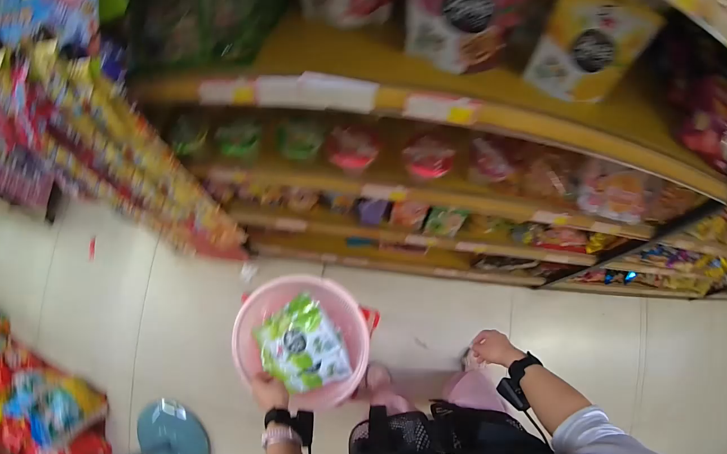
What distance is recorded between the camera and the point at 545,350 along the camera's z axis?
48.95 inches

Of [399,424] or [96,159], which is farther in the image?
[399,424]

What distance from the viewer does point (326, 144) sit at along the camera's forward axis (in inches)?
23.35

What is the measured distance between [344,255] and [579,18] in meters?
1.062

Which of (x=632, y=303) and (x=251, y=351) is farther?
(x=632, y=303)

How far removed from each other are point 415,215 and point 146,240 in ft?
3.861

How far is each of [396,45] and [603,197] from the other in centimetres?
51.6

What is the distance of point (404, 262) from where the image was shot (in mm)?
1219

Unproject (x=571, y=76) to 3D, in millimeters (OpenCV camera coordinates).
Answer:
(272, -198, 364)

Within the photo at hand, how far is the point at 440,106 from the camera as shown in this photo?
41.3 centimetres

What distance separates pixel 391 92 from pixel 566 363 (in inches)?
54.06

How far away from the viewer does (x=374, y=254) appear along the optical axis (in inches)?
47.54

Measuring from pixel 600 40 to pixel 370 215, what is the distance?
676mm

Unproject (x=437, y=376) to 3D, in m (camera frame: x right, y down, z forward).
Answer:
(0.257, 0.520, 1.108)

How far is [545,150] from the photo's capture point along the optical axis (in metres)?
0.603

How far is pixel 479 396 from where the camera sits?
0.641m

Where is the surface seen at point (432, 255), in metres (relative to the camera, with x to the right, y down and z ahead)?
(0.237, 0.097, 1.178)

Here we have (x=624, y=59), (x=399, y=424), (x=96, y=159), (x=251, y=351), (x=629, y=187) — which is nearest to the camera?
(x=624, y=59)

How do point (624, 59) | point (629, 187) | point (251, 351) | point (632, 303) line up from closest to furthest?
1. point (624, 59)
2. point (629, 187)
3. point (251, 351)
4. point (632, 303)

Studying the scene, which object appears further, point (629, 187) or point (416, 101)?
point (629, 187)

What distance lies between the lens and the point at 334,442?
73.4cm

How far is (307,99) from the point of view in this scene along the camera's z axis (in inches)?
17.06

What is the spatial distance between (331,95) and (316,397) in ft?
2.215
